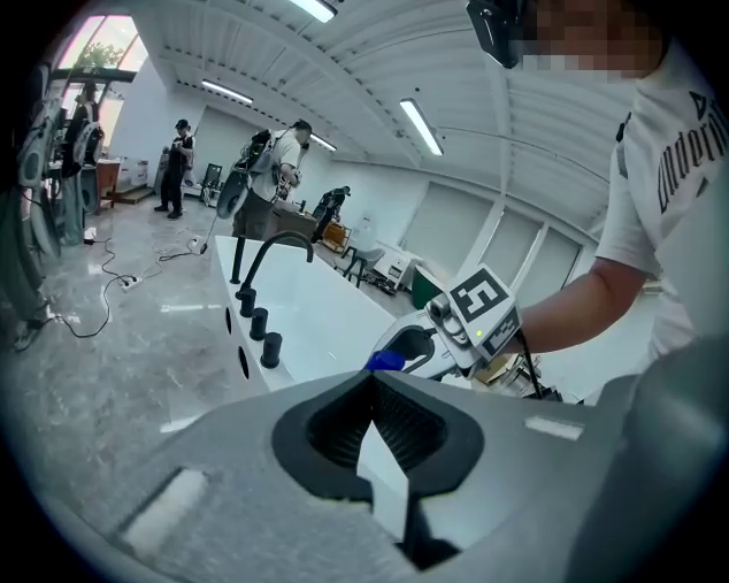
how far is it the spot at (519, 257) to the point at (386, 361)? ~382 centimeters
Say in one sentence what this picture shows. A fisheye view from a gripper shows a white bathtub with black fittings in a bright room where several people are standing or working.
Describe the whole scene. A wide, bright room with a shiny grey floor and a white ceiling with strip lights is seen through a fisheye lens. A gripper with dark jaws fills the foreground, and a person in a white T-shirt at the right reaches out with another gripper near a white tub. Several other people stand farther back among furniture and equipment, and cables lie on the floor at the left.
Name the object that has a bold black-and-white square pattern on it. A hand-held gripper with a fiducial marker
